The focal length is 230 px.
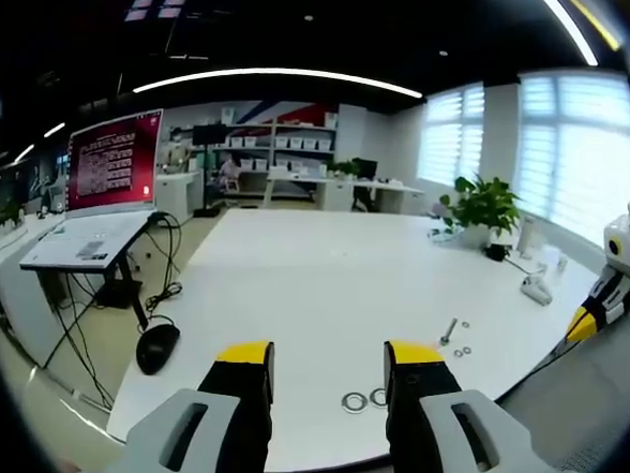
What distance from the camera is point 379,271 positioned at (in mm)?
639

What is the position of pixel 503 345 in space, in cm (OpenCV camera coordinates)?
(40.0, 23.3, 31.3)

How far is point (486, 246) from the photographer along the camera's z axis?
868 millimetres

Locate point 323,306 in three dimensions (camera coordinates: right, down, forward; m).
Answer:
(0.017, 0.150, 0.471)

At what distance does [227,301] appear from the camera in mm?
453

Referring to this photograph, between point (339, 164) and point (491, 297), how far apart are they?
137.54 inches

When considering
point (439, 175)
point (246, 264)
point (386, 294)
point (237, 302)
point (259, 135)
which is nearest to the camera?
point (237, 302)

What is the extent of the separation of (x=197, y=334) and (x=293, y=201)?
197.93 inches

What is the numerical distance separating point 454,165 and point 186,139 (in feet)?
19.009

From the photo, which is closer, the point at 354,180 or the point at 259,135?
the point at 354,180

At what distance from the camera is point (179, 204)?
128.25 inches

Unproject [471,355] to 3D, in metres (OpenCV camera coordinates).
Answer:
(0.298, 0.227, 0.309)

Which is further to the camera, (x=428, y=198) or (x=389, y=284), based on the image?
(x=428, y=198)

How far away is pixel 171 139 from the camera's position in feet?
14.921

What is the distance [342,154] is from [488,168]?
3.985 m

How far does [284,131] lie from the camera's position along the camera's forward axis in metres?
5.461

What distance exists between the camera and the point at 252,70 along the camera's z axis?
12.355 feet

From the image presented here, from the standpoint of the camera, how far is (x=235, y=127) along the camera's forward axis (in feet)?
17.137

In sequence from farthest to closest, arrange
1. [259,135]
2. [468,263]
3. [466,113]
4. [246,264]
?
[259,135], [466,113], [468,263], [246,264]

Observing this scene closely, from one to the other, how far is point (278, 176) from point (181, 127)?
398.8 cm

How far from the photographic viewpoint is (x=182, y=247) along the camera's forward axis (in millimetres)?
2546

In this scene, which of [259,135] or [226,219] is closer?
[226,219]

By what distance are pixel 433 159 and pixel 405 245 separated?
12.270 feet
